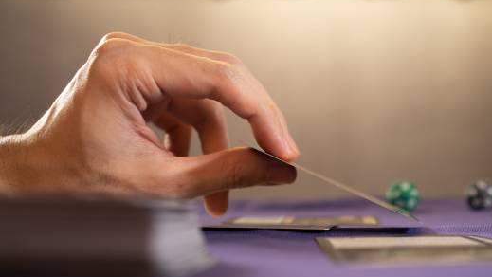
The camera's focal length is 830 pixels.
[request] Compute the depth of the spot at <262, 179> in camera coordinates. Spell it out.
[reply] three hundred forty-nine millimetres
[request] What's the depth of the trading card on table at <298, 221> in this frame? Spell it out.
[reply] three hundred seventy-nine millimetres
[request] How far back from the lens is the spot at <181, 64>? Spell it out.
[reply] three hundred thirty-six millimetres
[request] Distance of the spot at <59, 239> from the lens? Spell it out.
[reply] two hundred nineteen millimetres
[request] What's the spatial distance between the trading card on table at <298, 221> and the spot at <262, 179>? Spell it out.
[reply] forty millimetres
